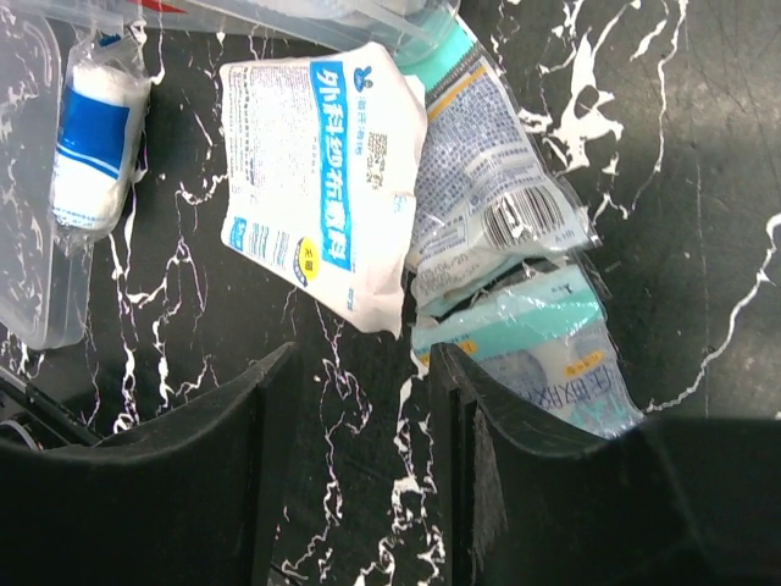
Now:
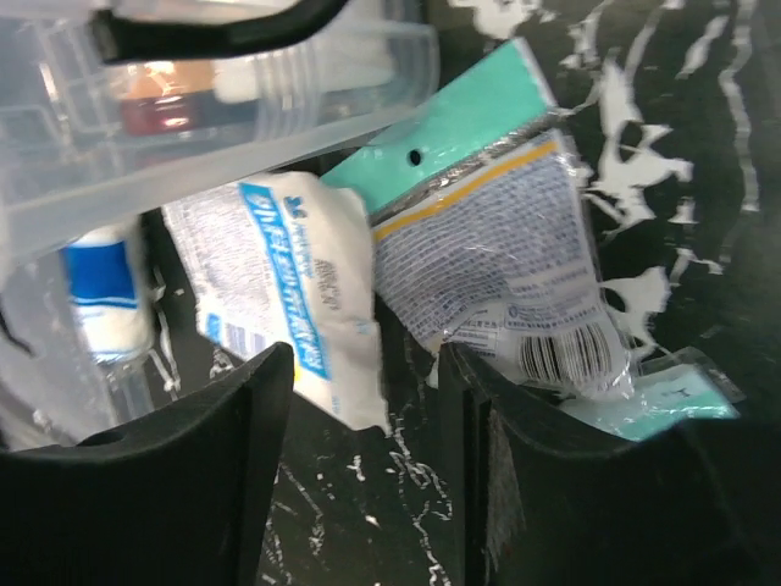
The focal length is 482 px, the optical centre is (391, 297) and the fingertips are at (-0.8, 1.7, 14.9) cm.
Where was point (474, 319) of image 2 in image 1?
[444, 227]
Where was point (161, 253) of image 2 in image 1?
[156, 138]
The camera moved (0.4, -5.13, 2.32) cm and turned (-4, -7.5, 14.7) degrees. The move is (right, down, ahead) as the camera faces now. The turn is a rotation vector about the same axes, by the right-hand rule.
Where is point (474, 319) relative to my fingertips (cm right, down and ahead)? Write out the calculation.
Same point in image 1: (444, 227)
Lens distortion: small
Corrected for the turn = (444, 227) rotated by (4, 7.5, -14.7) degrees = (485, 171)
Shift in y = 171 - 319 = -148 px
Pixels from centre = 171 - 297 = -126 px
Depth = (focal length · move down - pixels from centre · move ahead) / shift = (482 · (-5.13) - (-126) · 2.32) / (-148) = (-2472.66 - (-292.32)) / (-148) = -2180.34 / (-148) = 14.7 cm
Right of the camera = (x - centre x) · depth / focal length = (474 - 391) · 14.7 / 482 = 2.5 cm
Down from the camera = (y - centre y) · depth / focal length = (319 - 297) · 14.7 / 482 = 0.7 cm
Offset = (right, down, depth) - fingertips = (2.5, 0.7, 14.7) - (-0.8, 1.7, 14.9) = (3.3, -1.0, -0.2) cm
If I closed now, would that point be between the fingertips? maybe
